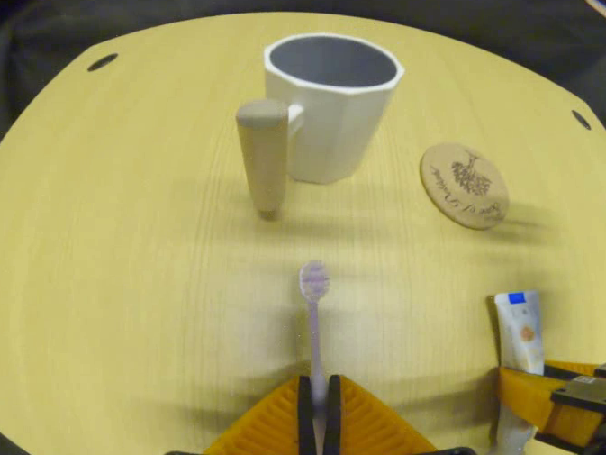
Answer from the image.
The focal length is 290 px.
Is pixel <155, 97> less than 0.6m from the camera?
Yes.
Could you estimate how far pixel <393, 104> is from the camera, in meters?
0.270m.
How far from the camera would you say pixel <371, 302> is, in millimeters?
189mm.
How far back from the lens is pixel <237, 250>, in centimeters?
19.9cm.
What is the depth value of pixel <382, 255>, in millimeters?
203mm.
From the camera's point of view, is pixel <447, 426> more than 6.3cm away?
Yes.
